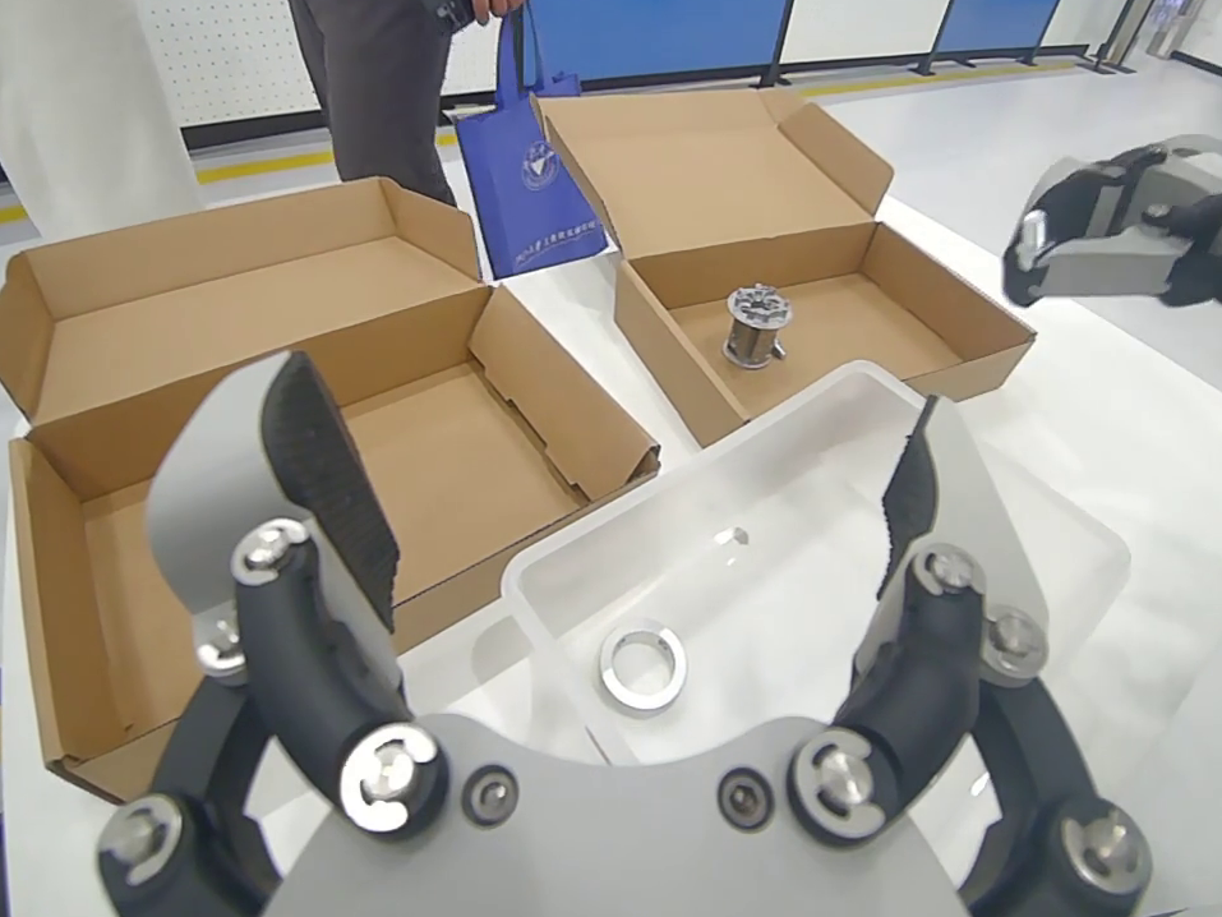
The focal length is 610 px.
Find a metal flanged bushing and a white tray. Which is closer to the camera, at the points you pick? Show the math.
Metal flanged bushing: pixel (648, 634), depth ≈ 36.6 cm
White tray: pixel (756, 549), depth ≈ 42.2 cm
Comparison: 36.6 < 42.2
Closer: metal flanged bushing
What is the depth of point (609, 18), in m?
2.162
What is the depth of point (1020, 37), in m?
3.371
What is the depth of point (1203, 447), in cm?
52.8
